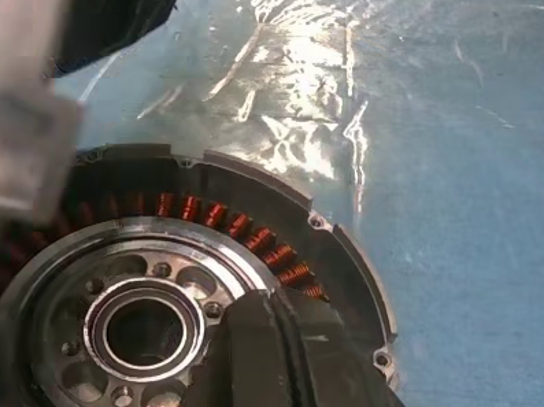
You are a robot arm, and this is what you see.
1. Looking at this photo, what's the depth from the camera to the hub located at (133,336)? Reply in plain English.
About 0.103 m.
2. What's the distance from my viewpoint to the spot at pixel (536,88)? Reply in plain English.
About 0.227 m.
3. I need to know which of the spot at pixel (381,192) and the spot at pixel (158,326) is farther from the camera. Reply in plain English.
The spot at pixel (381,192) is the farther one.
